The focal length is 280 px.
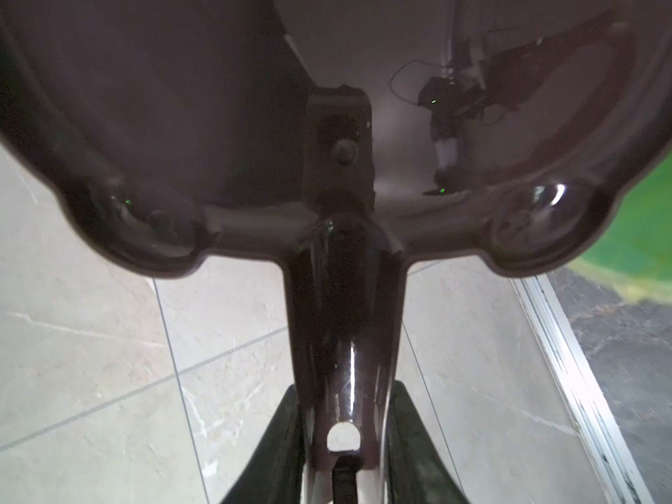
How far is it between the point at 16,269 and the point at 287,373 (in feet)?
0.861

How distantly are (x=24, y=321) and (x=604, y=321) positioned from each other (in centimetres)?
58.1

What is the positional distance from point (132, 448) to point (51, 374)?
0.091 m

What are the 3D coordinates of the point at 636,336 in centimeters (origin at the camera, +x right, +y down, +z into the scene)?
(32.2, 8.4, 29.3)

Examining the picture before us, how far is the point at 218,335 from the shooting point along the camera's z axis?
303 millimetres

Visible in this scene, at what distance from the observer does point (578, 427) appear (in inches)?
16.30

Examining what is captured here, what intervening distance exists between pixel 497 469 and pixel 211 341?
15.44 inches

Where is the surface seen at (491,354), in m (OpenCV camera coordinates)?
(0.228, 0.139, 0.412)

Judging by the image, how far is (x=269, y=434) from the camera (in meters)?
0.064

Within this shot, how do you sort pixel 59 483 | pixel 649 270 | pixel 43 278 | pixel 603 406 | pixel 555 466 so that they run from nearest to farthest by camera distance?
1. pixel 649 270
2. pixel 59 483
3. pixel 43 278
4. pixel 603 406
5. pixel 555 466

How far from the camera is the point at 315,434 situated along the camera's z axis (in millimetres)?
69

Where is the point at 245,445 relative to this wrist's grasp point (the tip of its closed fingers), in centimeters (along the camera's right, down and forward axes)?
(-9.1, 13.1, 19.3)

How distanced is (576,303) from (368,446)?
39.4 centimetres

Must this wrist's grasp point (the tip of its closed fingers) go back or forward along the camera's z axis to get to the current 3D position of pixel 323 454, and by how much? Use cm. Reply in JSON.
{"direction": "back", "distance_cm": 3.1}

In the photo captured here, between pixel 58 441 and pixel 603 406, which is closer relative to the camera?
pixel 58 441

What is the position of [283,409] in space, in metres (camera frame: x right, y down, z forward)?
(-0.013, 0.037, 0.073)

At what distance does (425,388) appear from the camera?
0.365 m

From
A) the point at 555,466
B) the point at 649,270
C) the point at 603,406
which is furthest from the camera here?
the point at 555,466

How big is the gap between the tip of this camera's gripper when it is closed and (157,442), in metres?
0.263

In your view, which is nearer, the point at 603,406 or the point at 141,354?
the point at 141,354

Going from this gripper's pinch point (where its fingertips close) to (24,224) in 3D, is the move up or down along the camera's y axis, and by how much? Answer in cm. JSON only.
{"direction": "up", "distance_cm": 7.1}

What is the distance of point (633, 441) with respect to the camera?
1.069ft

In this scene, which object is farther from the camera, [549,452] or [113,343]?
[549,452]

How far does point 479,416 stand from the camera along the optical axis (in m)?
0.382

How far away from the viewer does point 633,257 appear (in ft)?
0.260

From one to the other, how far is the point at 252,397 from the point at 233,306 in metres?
0.090

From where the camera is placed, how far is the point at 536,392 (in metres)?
0.423
